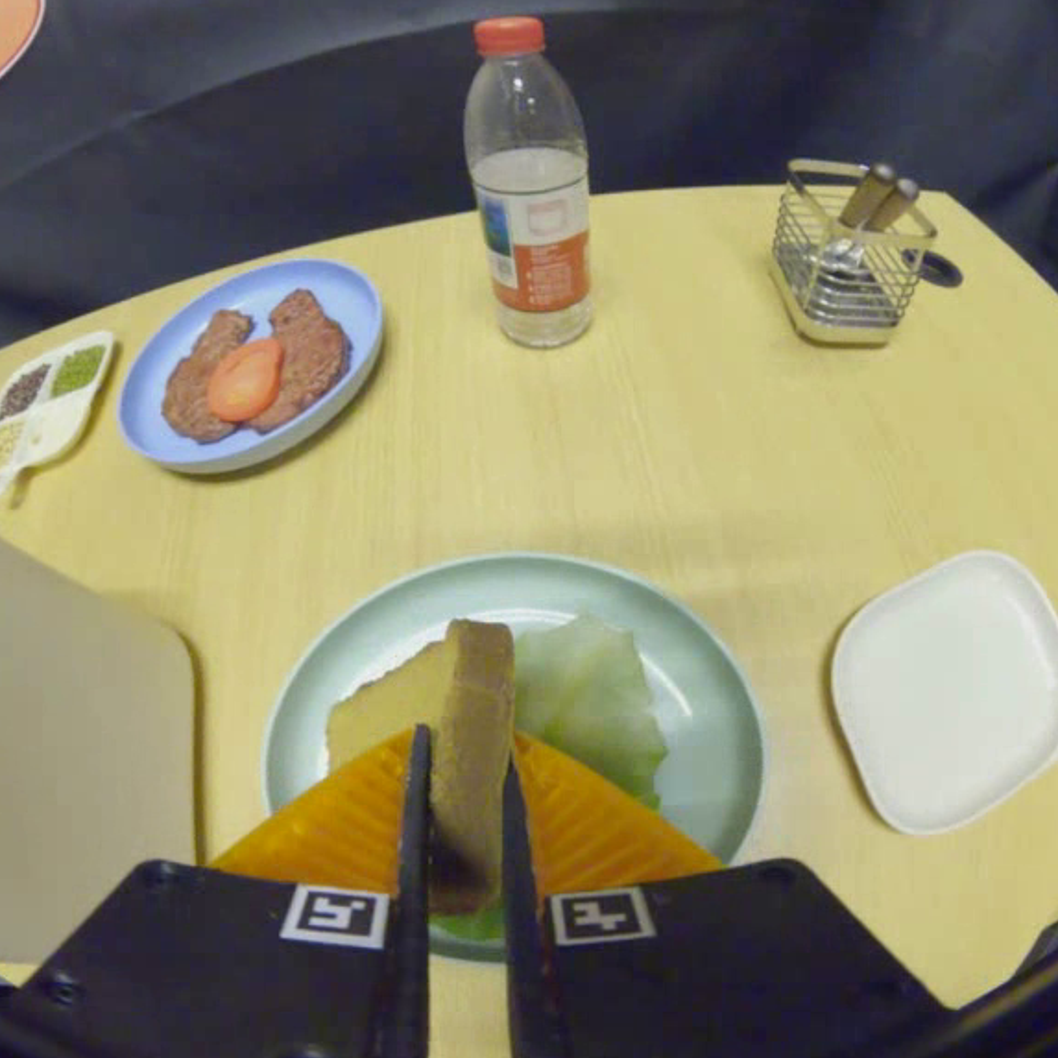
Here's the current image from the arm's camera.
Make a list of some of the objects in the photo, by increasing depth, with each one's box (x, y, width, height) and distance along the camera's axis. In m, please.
1. light green plate: [262, 552, 502, 408]; 0.196 m
2. plastic bottle: [463, 17, 130, 330]; 0.241 m
3. metal wire basket: [770, 159, 166, 186]; 0.311 m
4. tomato slice: [207, 338, 77, 85]; 0.369 m
5. brown meat patty: [162, 308, 91, 135]; 0.379 m
6. brown meat patty: [247, 288, 104, 144]; 0.388 m
7. blue plate: [116, 258, 268, 217]; 0.417 m

